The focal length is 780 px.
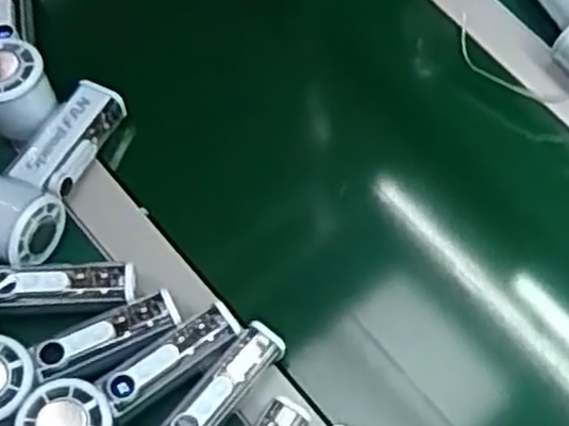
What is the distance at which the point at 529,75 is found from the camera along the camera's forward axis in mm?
630

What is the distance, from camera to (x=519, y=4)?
0.656 m

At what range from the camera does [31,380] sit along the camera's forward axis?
0.516 metres

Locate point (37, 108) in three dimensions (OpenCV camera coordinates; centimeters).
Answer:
(-18.1, -7.7, 60.5)

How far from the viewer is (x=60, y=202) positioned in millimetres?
588

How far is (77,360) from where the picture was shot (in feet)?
1.729

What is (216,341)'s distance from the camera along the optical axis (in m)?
0.543

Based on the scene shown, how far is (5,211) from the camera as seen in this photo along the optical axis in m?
0.571

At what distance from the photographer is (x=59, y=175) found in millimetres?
592

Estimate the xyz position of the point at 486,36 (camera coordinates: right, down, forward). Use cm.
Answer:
(17.1, -14.8, 65.2)

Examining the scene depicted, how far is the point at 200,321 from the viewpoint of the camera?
21.35 inches

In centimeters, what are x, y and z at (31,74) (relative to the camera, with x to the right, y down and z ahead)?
(-18.2, -10.0, 59.4)
